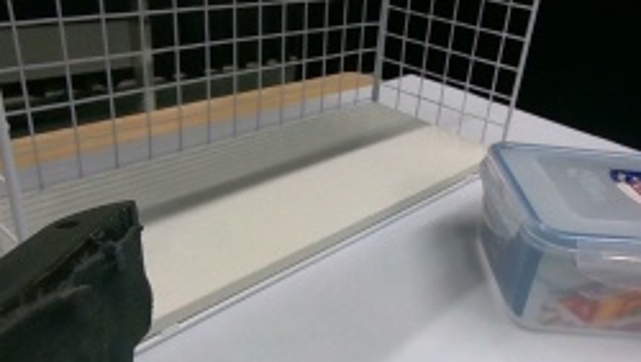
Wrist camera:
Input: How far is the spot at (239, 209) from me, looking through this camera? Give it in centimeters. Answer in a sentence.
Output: The camera sees the spot at (239, 209) at a depth of 37.3 centimeters.
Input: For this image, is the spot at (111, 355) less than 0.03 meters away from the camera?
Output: No
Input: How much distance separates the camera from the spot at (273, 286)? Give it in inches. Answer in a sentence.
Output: From the viewpoint of this photo, the spot at (273, 286) is 12.8 inches away.
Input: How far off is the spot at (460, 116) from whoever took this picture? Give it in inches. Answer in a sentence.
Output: The spot at (460, 116) lies at roughly 23.5 inches from the camera.
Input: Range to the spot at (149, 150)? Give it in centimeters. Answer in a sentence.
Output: Relative to the camera, the spot at (149, 150) sits at a depth of 44.6 centimeters.
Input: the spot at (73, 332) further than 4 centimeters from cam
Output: Yes
